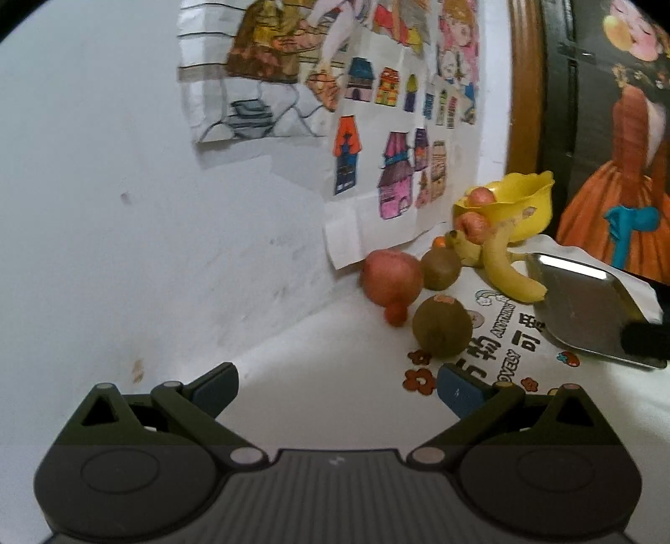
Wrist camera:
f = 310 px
small orange-red fruit pixel:
<396, 314>
steel tray visible:
Yes.
banana position in the image:
<507, 268>
can see the yellow bowl:
Yes.
the surface at <136, 362> depth from viewpoint (centimeters):
19
